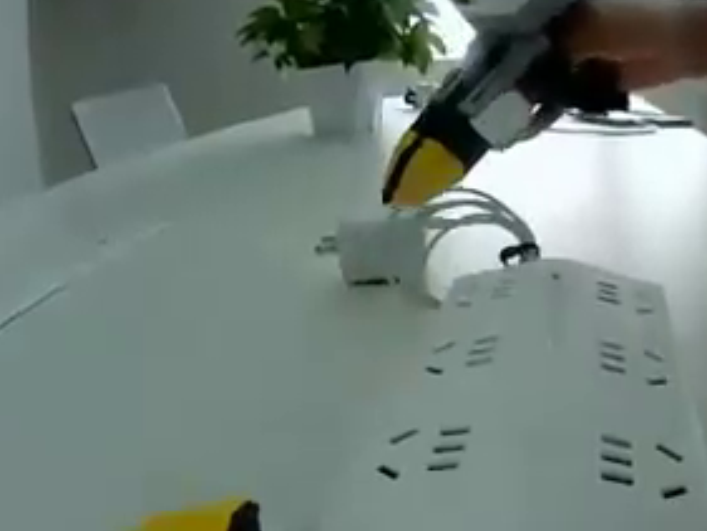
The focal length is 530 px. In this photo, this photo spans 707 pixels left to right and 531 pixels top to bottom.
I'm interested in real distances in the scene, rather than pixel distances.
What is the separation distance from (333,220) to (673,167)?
0.357m

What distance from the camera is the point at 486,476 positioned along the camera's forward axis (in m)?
0.111

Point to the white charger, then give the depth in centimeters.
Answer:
(376, 245), 29.0 centimeters

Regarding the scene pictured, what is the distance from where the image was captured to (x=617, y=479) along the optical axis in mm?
102

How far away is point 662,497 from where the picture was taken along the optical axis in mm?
96

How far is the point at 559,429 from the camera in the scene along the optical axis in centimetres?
12.0

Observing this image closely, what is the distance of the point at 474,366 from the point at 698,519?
8.1 centimetres

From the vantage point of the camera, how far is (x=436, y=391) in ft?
0.488

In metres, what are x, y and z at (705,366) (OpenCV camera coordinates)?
(0.136, 0.041, 0.173)

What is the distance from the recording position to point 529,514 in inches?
3.86

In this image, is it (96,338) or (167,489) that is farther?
(96,338)

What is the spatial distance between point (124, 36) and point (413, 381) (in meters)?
3.144

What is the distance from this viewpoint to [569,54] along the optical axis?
25.9 centimetres

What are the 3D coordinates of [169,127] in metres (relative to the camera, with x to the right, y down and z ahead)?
(-0.577, -0.406, 1.521)

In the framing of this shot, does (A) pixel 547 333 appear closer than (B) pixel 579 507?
No

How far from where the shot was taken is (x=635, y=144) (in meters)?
0.607

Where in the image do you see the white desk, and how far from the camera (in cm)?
(38, 383), 23.9 cm

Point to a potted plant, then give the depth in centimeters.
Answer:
[338, 3], 82.5 centimeters

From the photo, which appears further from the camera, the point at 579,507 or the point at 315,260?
the point at 315,260

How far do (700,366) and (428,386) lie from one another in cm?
11.5

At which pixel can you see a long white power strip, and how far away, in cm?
[527,484], 10.6 cm
